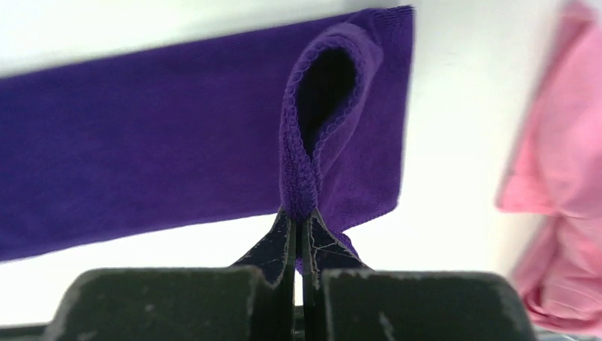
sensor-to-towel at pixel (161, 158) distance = 253 mm
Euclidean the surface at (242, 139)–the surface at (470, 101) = 186 mm
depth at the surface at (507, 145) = 279 mm
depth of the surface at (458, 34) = 233 mm
